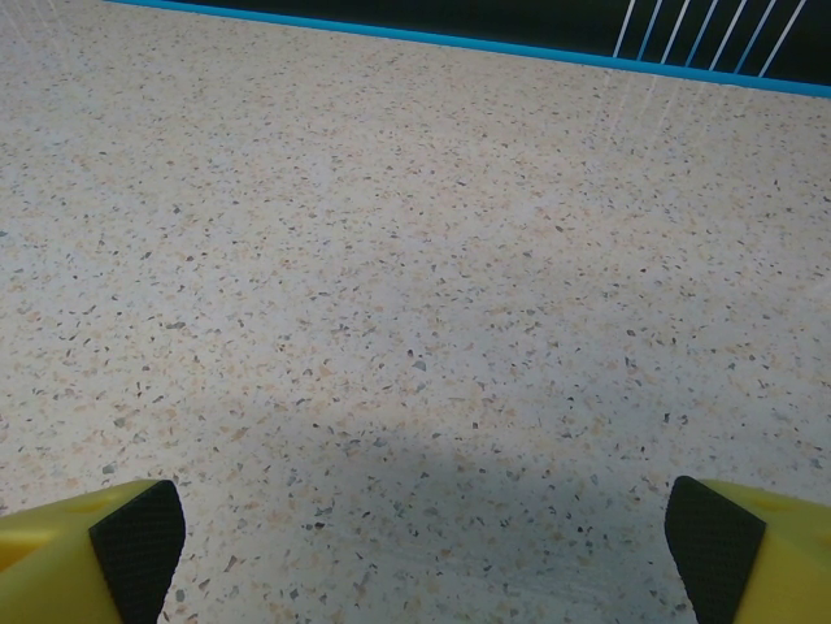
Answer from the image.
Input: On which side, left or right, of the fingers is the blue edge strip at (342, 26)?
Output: Left.
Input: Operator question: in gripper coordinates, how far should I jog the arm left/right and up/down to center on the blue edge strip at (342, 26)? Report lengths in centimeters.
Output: Left: 6.3 cm, up: 10.2 cm.
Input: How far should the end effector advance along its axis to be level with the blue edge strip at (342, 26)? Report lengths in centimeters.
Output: 39.0 cm.
